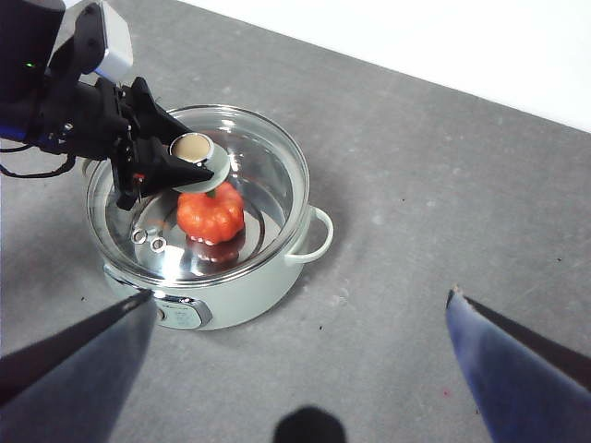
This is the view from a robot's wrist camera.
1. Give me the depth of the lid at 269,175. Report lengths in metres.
0.533 m.
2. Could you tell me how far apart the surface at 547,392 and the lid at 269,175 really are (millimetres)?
466 mm.
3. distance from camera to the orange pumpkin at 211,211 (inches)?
18.6 in.
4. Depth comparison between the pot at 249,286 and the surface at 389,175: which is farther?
The surface at 389,175.
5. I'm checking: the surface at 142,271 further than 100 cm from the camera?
No.
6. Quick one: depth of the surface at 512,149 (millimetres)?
701 mm.
